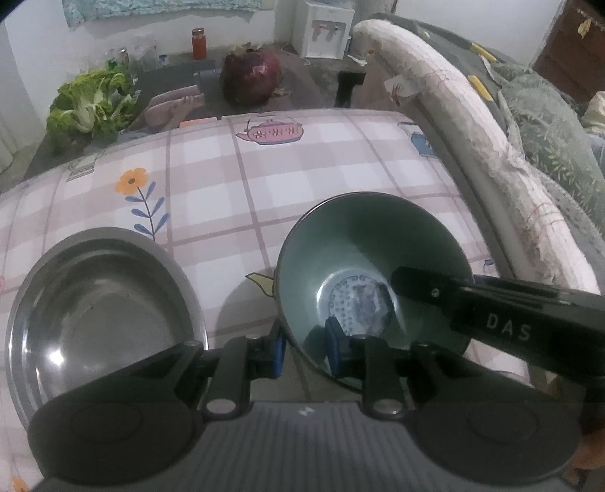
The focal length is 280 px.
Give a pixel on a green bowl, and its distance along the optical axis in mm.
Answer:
(373, 265), 188 mm

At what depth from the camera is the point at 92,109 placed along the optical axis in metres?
0.29

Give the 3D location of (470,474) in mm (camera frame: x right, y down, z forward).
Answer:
(30, 40, 33)

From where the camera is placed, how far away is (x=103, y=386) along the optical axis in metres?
0.06

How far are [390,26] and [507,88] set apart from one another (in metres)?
0.26

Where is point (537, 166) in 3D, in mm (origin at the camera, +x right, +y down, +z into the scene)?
(290, -113, 248)

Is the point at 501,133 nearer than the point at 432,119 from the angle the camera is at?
Yes

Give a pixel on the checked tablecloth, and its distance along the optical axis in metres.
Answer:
(303, 170), 0.269 metres

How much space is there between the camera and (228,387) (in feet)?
0.22

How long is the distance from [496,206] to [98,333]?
413 millimetres

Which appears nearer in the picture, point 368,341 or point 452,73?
point 368,341

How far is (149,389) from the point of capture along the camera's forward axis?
0.06 metres

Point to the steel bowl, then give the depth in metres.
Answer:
(98, 303), 0.174 metres

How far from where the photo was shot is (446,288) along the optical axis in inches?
5.55

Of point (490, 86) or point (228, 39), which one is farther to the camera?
point (228, 39)

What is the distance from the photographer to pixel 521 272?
9.70 inches

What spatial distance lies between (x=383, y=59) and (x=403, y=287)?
479 millimetres

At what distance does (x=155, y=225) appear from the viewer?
0.22 meters

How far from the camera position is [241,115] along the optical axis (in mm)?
366

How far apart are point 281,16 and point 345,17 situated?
0.41 m
